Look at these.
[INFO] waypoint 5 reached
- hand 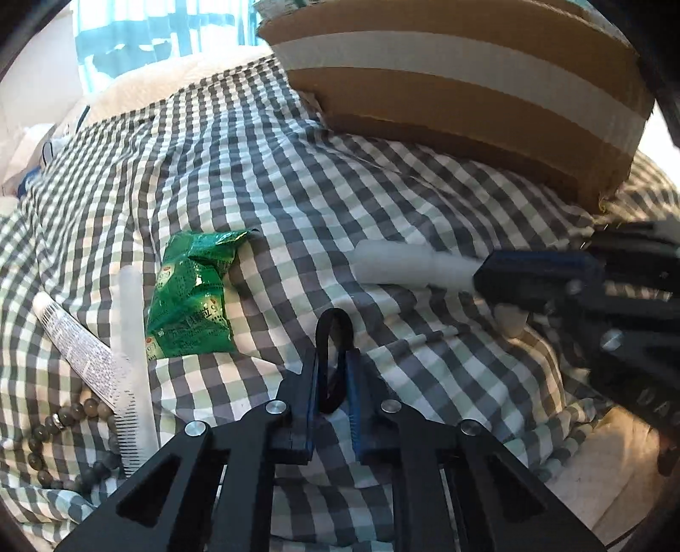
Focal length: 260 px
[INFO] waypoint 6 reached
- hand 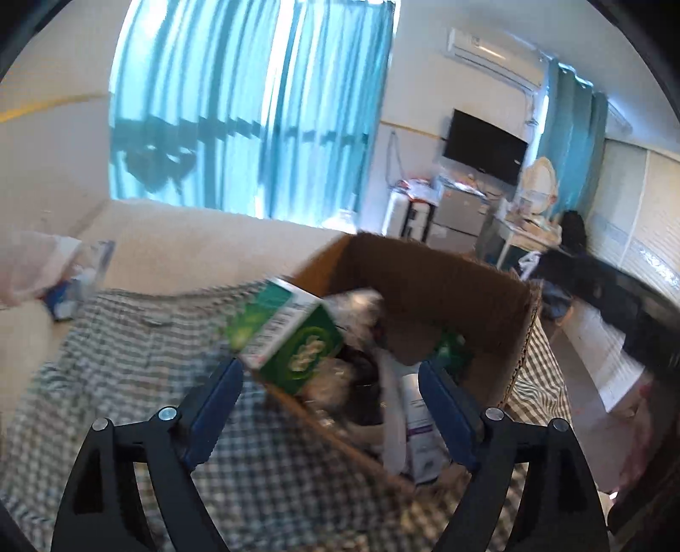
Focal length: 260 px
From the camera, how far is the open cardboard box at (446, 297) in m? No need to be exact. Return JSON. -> {"value_m": 0.32}
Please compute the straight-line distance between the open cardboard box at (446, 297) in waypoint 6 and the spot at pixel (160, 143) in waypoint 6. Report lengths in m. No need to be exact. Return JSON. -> {"value_m": 1.26}
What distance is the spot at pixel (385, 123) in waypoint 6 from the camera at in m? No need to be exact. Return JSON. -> {"value_m": 1.72}
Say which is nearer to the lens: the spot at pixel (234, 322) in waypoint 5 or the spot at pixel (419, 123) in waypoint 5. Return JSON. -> {"value": "spot at pixel (234, 322) in waypoint 5"}
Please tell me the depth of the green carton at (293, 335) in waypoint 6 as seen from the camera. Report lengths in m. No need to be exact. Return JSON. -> {"value_m": 0.23}
